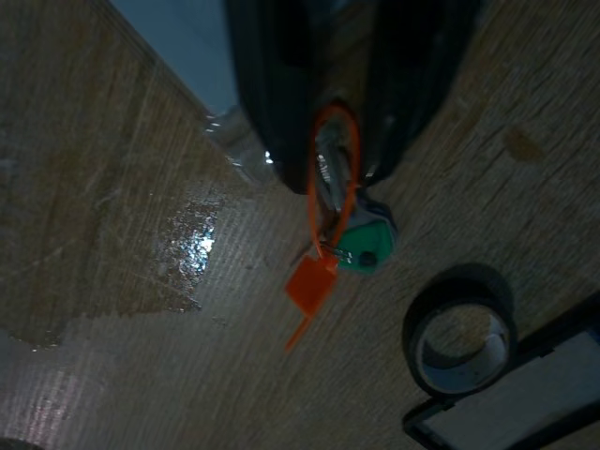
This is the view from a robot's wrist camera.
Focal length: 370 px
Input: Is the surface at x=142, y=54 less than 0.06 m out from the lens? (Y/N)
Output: N
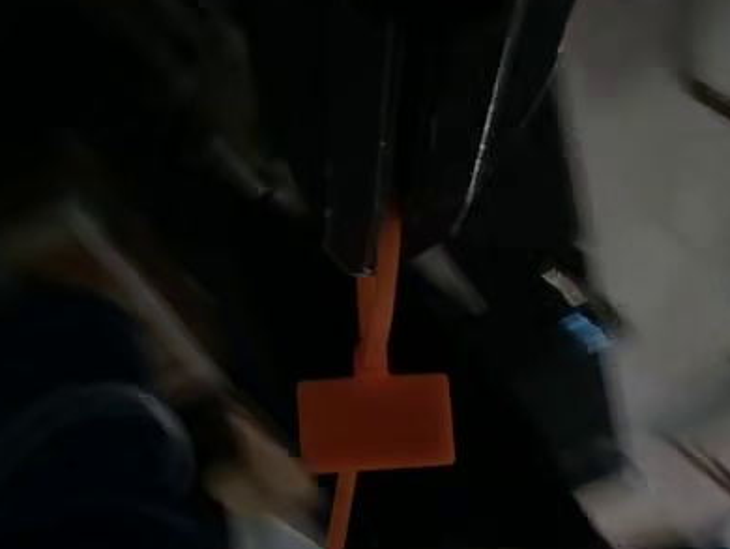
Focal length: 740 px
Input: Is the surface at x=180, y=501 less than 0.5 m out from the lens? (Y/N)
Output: N
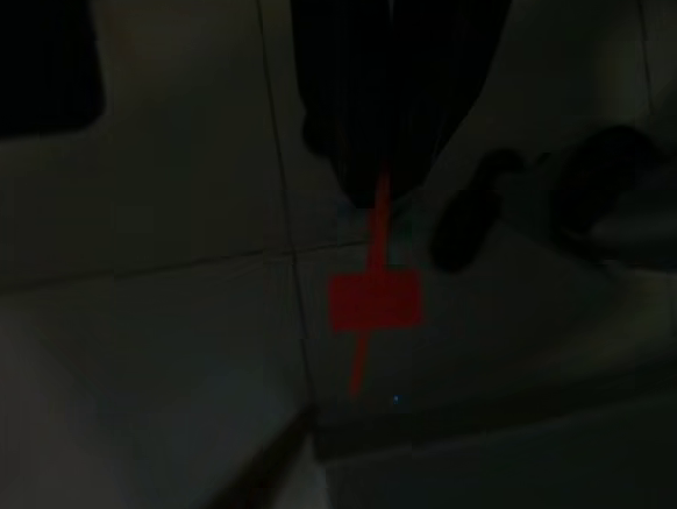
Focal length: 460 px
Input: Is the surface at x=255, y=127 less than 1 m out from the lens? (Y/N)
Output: Y
